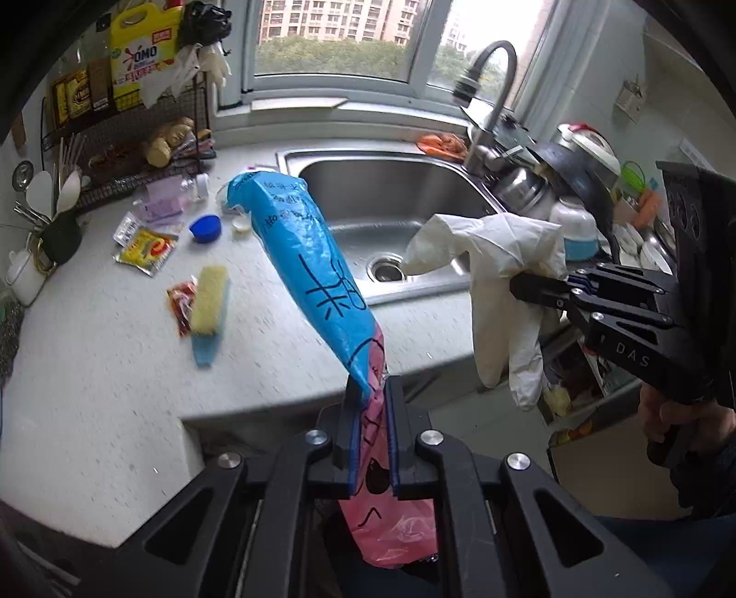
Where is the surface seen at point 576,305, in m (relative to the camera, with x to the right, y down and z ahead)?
(0.107, -0.002, 0.118)

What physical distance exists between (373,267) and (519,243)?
480 millimetres

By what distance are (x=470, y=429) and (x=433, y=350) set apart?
932 mm

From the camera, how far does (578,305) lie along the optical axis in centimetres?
11.7

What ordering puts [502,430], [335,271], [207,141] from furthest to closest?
[502,430] > [207,141] > [335,271]

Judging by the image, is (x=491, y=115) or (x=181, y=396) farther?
(x=491, y=115)

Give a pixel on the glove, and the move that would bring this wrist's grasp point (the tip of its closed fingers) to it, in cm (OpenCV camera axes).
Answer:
[501,294], offset (8.5, -4.5, 4.0)

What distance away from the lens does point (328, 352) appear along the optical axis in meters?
0.280

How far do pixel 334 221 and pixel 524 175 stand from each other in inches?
18.24

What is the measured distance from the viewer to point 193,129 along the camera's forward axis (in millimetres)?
389

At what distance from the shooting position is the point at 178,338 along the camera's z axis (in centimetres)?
25.4

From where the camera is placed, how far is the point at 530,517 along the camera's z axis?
0.042m

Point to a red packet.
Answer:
(180, 301)

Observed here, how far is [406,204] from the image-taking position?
673 mm

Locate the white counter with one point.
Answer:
(91, 368)

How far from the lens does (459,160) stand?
2.016ft

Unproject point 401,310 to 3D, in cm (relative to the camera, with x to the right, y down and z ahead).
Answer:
(3.5, 0.1, 32.6)

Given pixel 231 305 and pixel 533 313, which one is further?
pixel 231 305

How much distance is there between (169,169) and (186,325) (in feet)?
1.058

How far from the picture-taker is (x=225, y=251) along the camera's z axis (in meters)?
0.334
